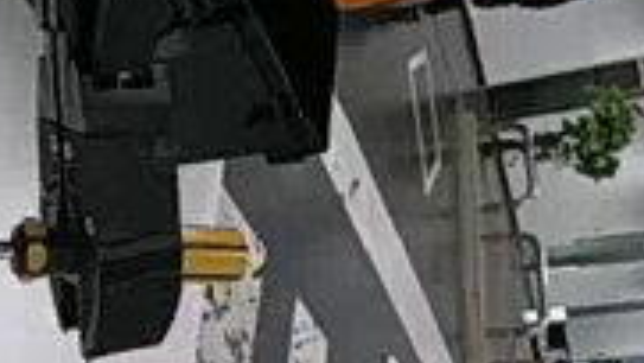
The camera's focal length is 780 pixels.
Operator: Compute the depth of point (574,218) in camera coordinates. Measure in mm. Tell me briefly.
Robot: From the viewpoint of this photo, point (574,218) is 11436mm away.
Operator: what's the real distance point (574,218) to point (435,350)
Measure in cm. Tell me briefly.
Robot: Going straight from point (574,218) to point (435,350) covers 629cm.
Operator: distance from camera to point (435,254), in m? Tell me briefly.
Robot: The camera is separated from point (435,254) by 6.39m.
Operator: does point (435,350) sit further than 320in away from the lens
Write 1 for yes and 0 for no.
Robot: 0
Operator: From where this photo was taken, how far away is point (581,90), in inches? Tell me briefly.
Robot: The z-distance from the camera to point (581,90) is 387in.
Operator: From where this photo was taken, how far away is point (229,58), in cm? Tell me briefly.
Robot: In camera coordinates, point (229,58) has a depth of 52cm.
